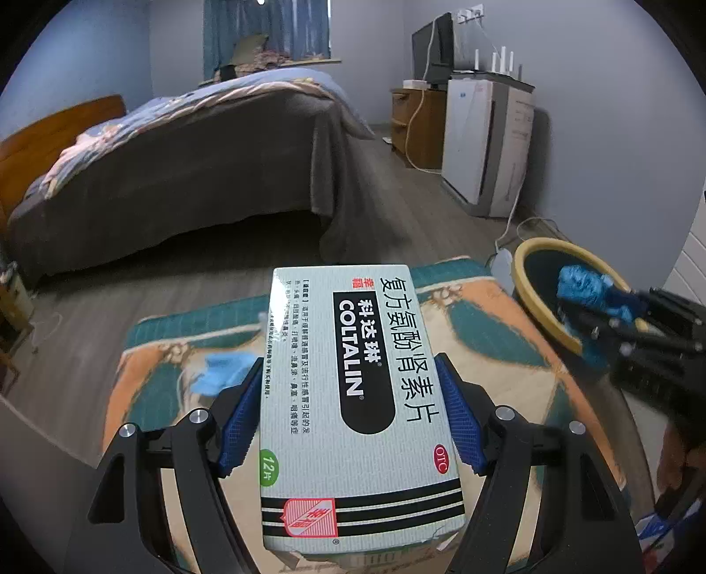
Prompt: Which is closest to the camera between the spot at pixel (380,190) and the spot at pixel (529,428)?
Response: the spot at pixel (529,428)

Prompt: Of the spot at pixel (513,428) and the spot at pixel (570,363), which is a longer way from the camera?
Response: the spot at pixel (570,363)

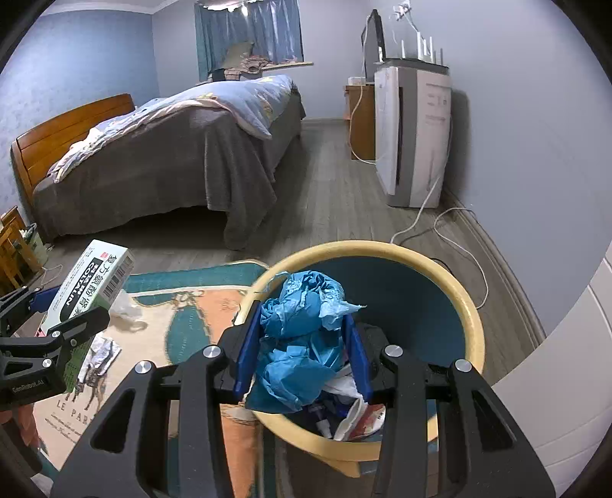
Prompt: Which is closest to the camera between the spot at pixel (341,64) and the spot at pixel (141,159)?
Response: the spot at pixel (141,159)

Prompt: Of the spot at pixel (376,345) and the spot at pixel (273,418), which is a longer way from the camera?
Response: the spot at pixel (273,418)

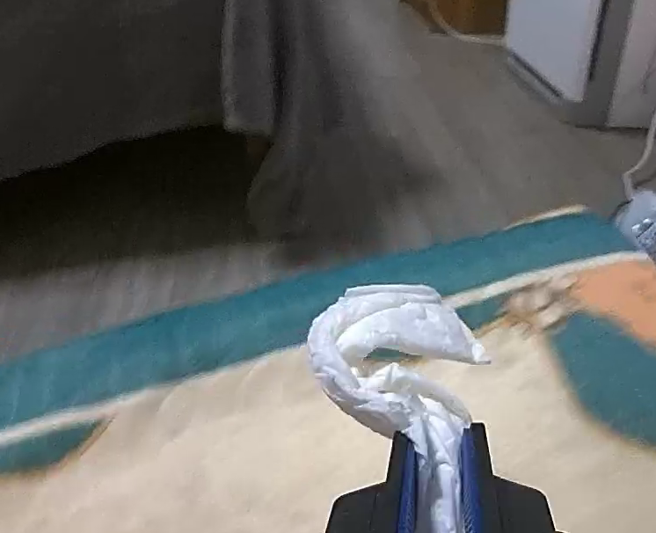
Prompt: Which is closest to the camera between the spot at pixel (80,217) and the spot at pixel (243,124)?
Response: the spot at pixel (243,124)

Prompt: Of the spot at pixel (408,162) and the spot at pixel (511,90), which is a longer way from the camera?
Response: the spot at pixel (511,90)

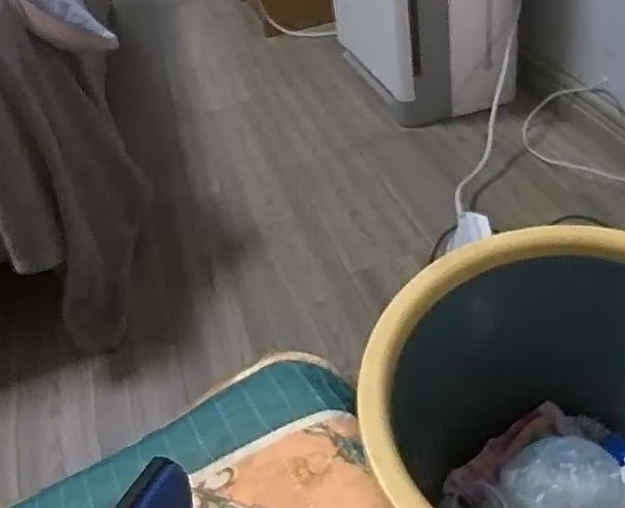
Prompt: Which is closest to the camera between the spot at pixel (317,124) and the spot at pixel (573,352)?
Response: the spot at pixel (573,352)

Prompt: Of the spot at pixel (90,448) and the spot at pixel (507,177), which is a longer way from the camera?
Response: the spot at pixel (507,177)

